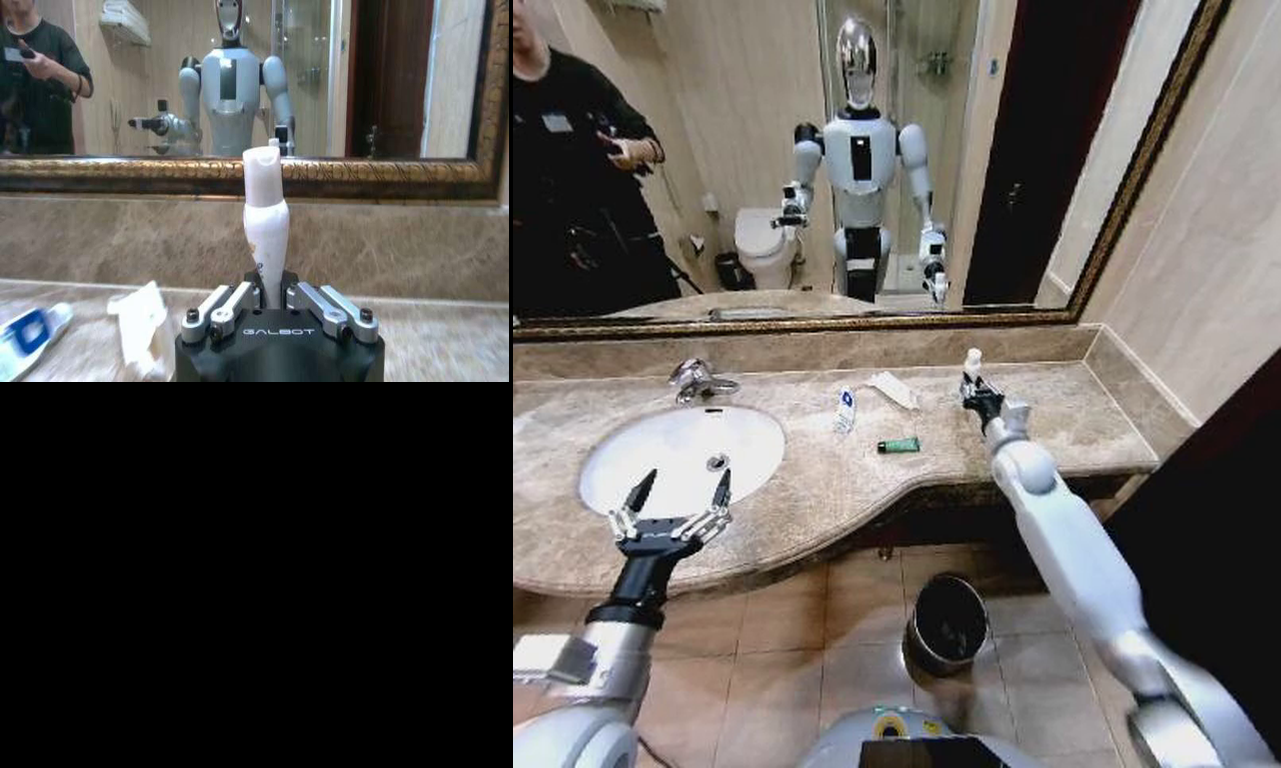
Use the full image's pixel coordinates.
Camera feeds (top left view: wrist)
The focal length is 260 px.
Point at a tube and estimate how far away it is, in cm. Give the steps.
Pixel: (265, 217)
Opposite edges: (244, 225), (289, 225)
Apparent size = 289 - 244 = 45 px
True size ≈ 3.4 cm
Distance = focal length · true size / apparent size = 260 · 3.4 / 45 = 19.6 cm
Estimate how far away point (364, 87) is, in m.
1.383
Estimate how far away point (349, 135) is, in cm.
141.8
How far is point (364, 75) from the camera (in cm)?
137.8
